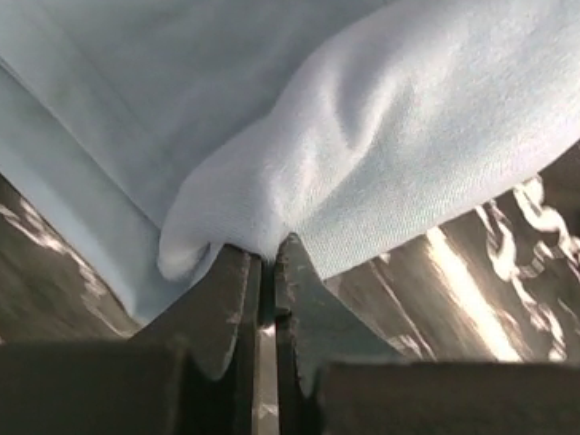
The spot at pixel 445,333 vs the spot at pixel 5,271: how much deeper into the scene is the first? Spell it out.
Fourteen centimetres.

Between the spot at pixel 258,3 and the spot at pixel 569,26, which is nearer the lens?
The spot at pixel 569,26.

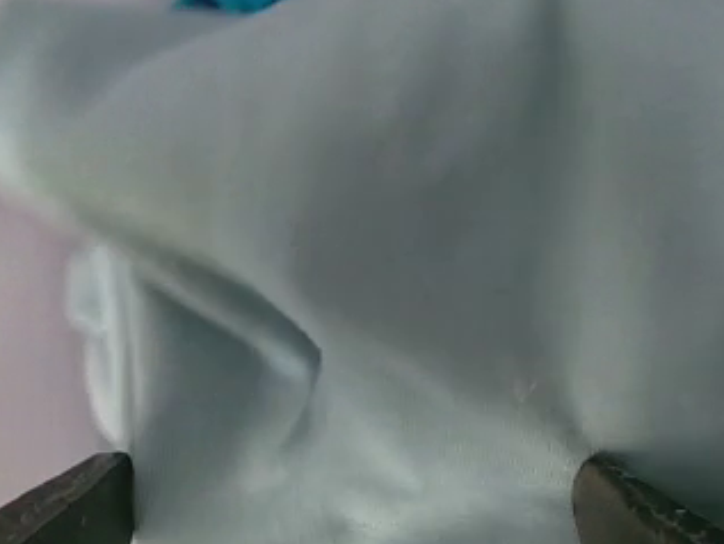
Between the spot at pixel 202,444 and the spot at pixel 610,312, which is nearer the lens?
The spot at pixel 610,312.

